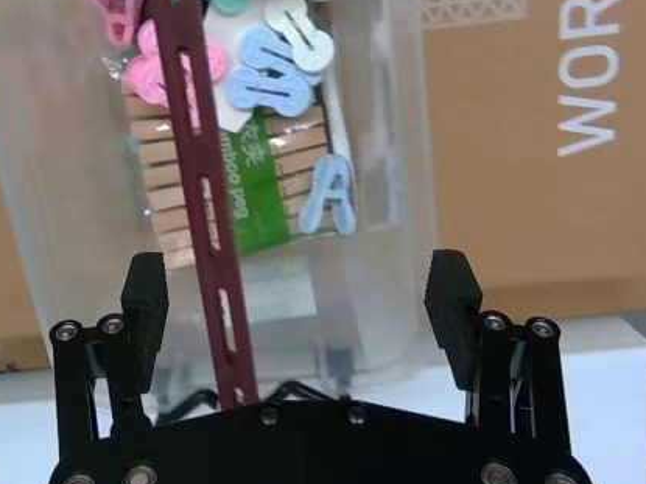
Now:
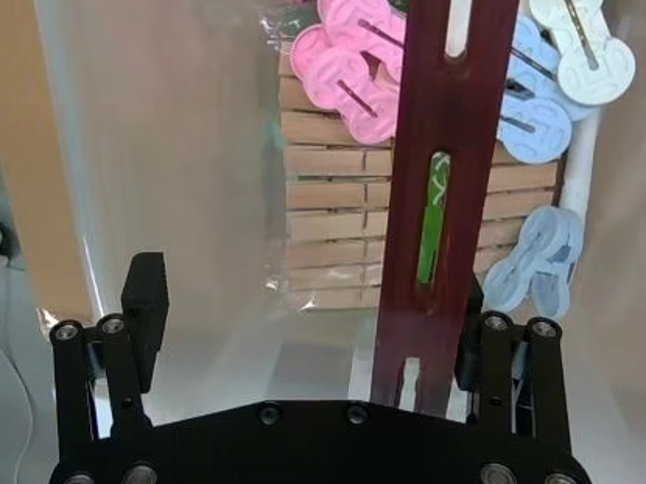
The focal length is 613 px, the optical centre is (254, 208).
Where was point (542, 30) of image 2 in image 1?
[278, 34]
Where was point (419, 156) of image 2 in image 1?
[176, 56]
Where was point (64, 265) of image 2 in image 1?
out of view
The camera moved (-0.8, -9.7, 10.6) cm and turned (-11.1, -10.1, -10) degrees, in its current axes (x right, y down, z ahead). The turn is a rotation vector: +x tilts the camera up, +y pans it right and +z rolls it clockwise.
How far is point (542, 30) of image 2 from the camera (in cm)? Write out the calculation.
Same point in image 1: (278, 34)
Lens distortion: small
Corrected for the turn = (278, 34) rotated by (11.1, 10.1, 10) degrees = (439, -93)
Parallax in y = -93 - 30 = -123 px
Pixels from centre = -93 - 208 = -301 px
Depth = (focal length * move down - pixels from centre * move ahead) / parallax = (613 * (-9.7) - (-301) * 10.6) / (-123) = (-5946.1 - (-3190.6)) / (-123) = -2755.5 / (-123) = 22.4 cm
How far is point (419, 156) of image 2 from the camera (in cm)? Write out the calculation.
Same point in image 1: (176, 56)
Lens distortion: small
Corrected for the turn = (176, 56) rotated by (11.1, 10.1, 10) degrees = (323, -80)
Parallax in y = -80 - 156 = -236 px
Pixels from centre = -80 - 208 = -288 px
Depth = (focal length * move down - pixels from centre * move ahead) / parallax = (613 * (-9.7) - (-288) * 10.6) / (-236) = (-5946.1 - (-3052.8)) / (-236) = -2893.3 / (-236) = 12.3 cm
